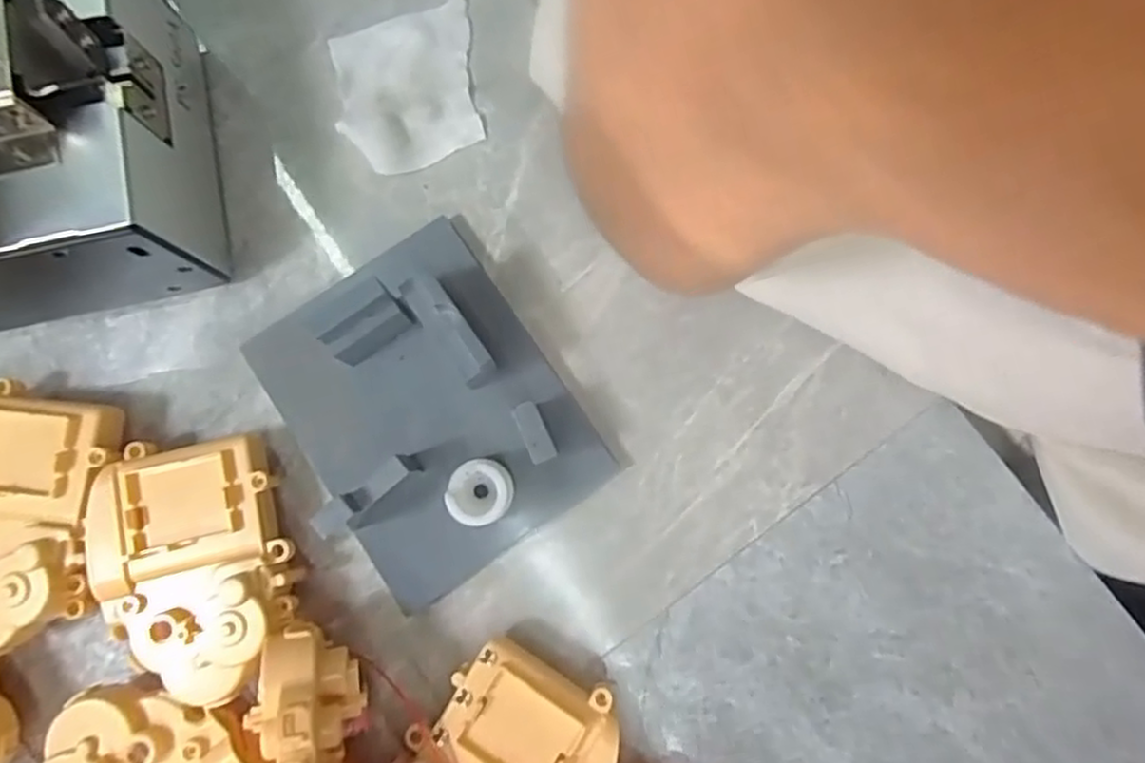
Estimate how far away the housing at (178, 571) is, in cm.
29.1
